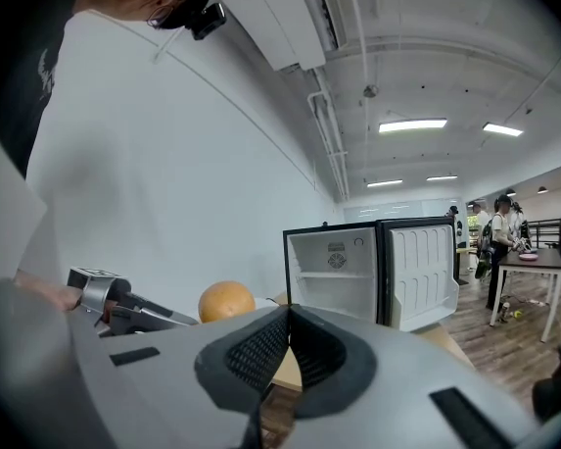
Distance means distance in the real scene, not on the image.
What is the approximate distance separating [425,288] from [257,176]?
1.121m

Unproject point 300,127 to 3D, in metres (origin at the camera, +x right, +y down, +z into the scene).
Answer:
(0.285, -1.525, 2.098)

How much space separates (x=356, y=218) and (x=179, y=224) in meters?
4.697

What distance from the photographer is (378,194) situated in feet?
13.443

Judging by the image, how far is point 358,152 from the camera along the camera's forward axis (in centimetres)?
337.4

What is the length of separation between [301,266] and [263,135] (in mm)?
1079

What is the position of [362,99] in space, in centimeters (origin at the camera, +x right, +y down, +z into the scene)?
(133.3, -213.7, 185.8)

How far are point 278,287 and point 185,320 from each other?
103.7cm

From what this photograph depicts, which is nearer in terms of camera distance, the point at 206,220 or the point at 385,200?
the point at 206,220

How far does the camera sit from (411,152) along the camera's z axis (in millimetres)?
2974

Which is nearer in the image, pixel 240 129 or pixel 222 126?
pixel 222 126

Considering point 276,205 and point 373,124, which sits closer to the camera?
point 276,205

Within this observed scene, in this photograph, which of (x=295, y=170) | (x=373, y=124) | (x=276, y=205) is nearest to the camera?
(x=276, y=205)

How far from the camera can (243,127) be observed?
0.915 metres

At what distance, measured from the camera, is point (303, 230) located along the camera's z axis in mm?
624

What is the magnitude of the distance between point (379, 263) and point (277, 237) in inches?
32.62

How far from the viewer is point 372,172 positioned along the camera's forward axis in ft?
13.417

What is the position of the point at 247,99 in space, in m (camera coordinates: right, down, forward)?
(-0.273, -0.964, 0.954)

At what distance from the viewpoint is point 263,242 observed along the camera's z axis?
39.85 inches

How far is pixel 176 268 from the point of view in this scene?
1.594ft

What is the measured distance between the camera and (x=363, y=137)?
2.804 metres

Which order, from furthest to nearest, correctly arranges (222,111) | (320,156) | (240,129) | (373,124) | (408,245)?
(320,156)
(373,124)
(240,129)
(222,111)
(408,245)

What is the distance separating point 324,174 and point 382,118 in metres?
1.708
